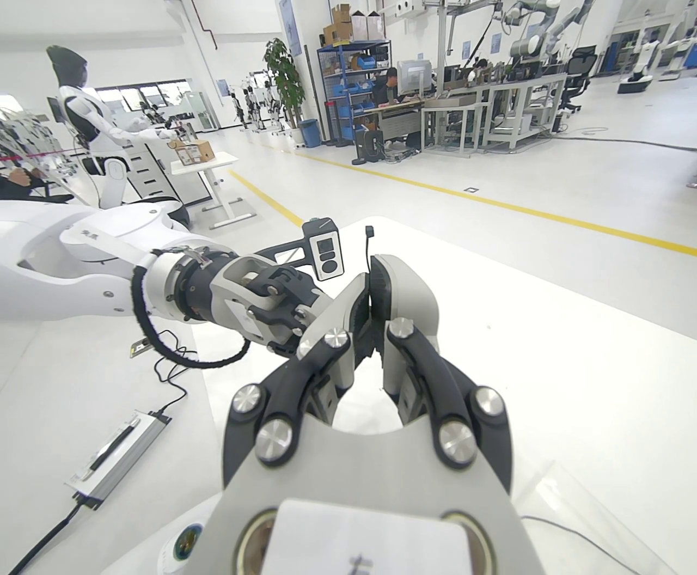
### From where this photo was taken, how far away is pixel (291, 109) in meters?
4.94 m

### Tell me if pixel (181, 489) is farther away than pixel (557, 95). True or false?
false

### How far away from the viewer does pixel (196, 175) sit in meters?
3.09 m

